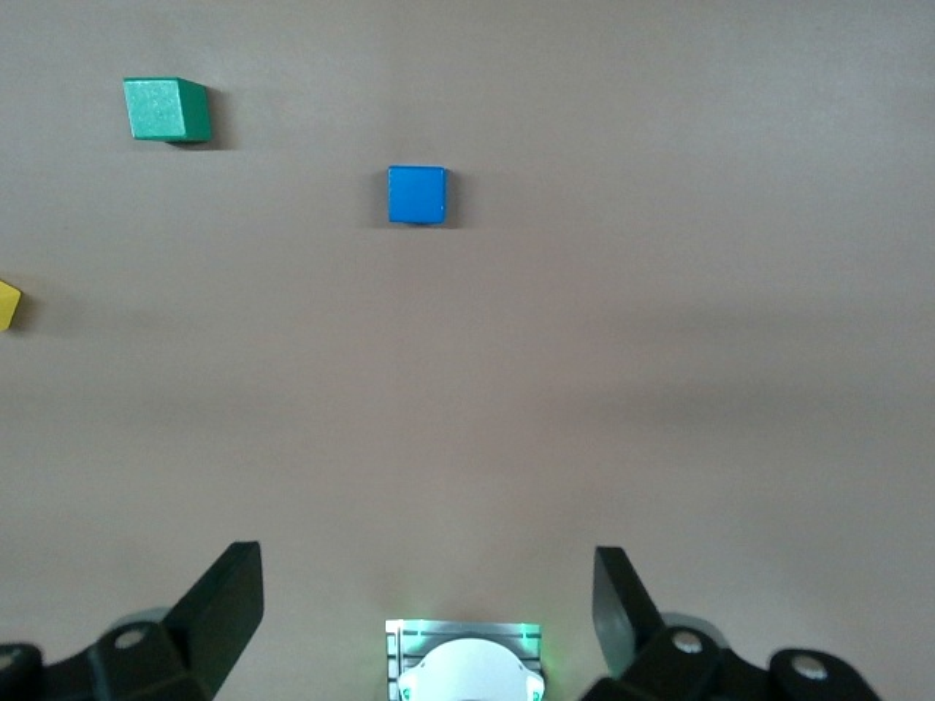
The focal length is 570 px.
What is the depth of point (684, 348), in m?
0.599
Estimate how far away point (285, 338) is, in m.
0.603
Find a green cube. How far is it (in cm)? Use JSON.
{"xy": [167, 110], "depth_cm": 48.9}
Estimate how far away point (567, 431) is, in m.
0.630
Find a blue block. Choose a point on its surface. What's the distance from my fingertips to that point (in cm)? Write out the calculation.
Where the fingertips would meet: pixel (434, 558), depth ≈ 16.4 cm
Blue block: pixel (417, 194), depth ≈ 51.2 cm
Ahead = object depth - fingertip depth = 51.2 - 16.4 = 34.8 cm
Right of the fingertips ≈ -3.8 cm
Down from the fingertips ≈ -20.3 cm
Straight-line distance = sqrt(ahead^2 + right^2 + down^2) = sqrt(34.8^2 + (-3.8)^2 + (-20.3)^2) = 40.5 cm
